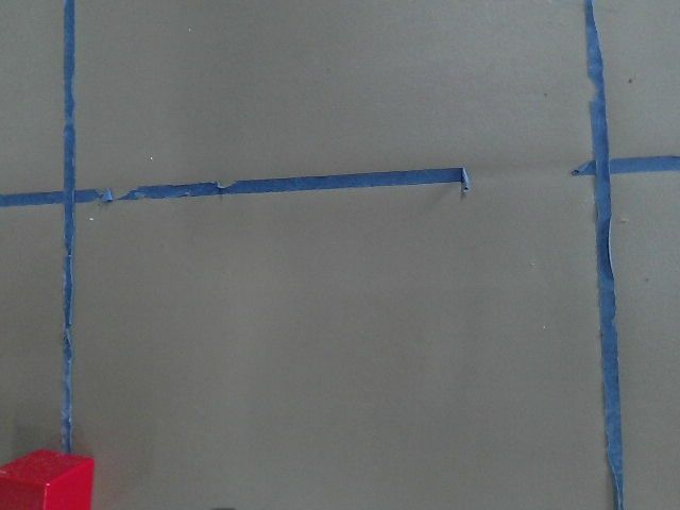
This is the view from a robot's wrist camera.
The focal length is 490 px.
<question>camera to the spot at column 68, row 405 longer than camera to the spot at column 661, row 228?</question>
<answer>Yes</answer>
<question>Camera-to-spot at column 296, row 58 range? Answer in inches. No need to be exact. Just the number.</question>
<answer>14</answer>
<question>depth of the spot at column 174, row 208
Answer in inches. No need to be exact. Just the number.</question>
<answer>15</answer>
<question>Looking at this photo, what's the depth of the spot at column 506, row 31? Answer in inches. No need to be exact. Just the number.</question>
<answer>14</answer>
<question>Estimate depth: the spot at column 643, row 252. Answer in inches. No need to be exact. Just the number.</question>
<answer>13</answer>
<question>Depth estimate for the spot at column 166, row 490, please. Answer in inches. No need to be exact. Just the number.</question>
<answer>14</answer>
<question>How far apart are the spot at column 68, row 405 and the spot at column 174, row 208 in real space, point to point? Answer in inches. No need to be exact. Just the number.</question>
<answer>7</answer>
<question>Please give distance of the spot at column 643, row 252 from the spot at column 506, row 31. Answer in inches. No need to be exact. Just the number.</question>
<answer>7</answer>
